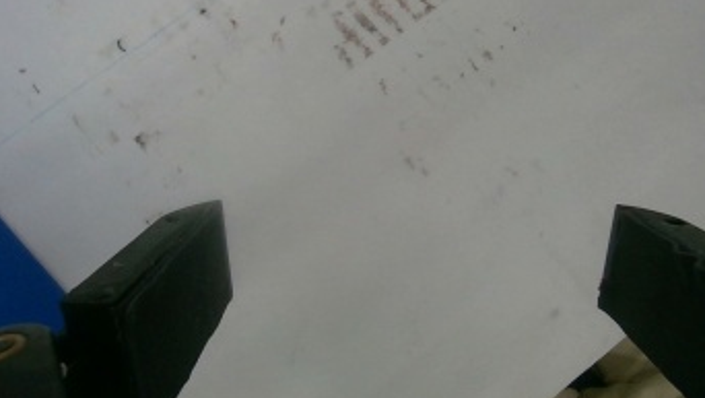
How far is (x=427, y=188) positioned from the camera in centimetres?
25.0

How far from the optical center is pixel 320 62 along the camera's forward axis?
0.803 ft

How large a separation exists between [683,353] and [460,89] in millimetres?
200

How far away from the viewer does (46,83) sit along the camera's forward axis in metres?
0.235

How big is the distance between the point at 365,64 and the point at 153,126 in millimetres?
119

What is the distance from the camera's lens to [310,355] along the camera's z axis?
24.7cm

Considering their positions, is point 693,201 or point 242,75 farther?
point 693,201

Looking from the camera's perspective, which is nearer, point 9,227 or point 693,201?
point 9,227

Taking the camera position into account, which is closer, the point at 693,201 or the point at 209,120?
the point at 209,120

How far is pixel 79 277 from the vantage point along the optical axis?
9.35 inches

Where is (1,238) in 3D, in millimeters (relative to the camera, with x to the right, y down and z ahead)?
(-173, 19, 224)

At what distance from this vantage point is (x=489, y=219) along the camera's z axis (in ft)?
0.831

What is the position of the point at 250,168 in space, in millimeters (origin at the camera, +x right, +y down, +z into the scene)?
(-55, -17, 243)

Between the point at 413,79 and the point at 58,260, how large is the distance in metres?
0.212

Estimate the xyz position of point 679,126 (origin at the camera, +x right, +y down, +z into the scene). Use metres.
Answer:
(0.198, -0.044, 0.261)

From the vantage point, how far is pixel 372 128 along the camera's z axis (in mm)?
247

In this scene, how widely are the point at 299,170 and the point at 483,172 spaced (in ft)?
0.340

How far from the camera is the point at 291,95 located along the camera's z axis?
244mm

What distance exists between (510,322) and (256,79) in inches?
7.79

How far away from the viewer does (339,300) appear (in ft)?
0.813

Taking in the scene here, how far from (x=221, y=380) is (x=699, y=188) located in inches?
11.87
